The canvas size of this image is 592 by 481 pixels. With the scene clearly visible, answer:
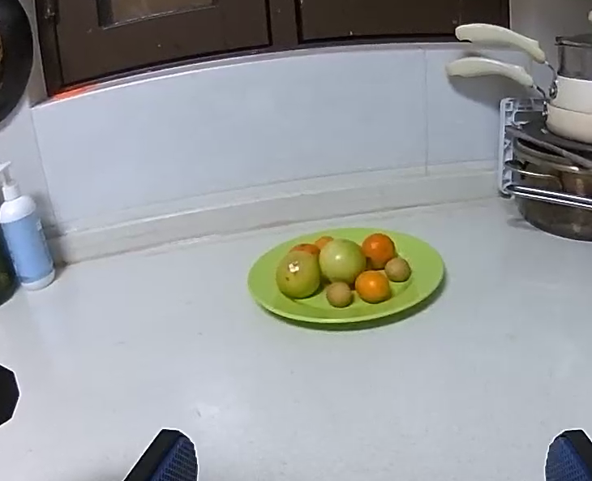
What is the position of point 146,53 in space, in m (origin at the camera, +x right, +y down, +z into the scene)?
(-0.236, -0.289, 0.711)

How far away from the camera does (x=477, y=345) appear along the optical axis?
42.9 cm

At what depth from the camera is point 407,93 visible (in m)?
0.715

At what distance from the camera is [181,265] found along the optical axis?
66.8 centimetres

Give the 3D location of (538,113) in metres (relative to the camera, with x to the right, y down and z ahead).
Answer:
(0.370, -0.209, 0.701)

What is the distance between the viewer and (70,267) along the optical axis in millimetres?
719

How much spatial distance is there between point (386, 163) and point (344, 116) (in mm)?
100

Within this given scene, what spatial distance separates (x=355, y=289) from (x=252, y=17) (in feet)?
1.500

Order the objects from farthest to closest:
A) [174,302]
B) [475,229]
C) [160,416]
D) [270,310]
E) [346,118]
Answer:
[346,118]
[475,229]
[174,302]
[270,310]
[160,416]

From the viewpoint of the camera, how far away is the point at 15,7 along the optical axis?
0.570 metres

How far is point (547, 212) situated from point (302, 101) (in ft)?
1.241

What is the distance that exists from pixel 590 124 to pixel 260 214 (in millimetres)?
480

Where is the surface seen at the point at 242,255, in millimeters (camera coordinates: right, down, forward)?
(-71, 20, 668)

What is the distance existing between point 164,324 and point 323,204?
1.055 ft

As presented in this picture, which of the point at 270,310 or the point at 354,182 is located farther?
the point at 354,182

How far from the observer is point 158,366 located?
18.23 inches

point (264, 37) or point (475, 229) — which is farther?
point (264, 37)

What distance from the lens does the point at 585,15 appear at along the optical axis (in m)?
0.622

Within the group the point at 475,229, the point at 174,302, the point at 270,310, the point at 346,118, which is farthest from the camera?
the point at 346,118

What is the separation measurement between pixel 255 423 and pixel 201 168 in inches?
17.36

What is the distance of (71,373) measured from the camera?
0.469 meters

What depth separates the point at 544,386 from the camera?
36.3cm

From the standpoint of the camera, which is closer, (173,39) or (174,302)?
(174,302)
